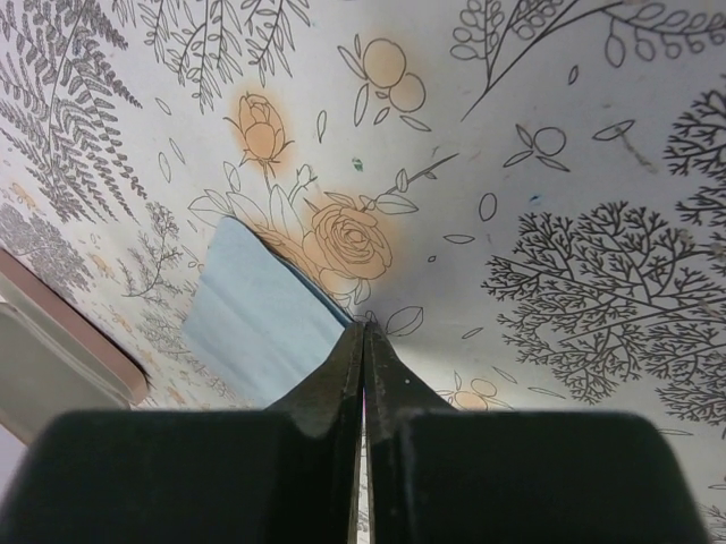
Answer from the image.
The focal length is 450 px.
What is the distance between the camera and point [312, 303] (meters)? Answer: 0.159 meters
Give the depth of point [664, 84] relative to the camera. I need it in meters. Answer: 0.069 meters
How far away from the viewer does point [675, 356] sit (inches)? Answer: 3.8 inches
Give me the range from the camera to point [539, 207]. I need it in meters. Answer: 0.093 meters
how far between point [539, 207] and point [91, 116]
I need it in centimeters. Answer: 16.1 centimeters
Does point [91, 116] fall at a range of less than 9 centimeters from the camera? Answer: no
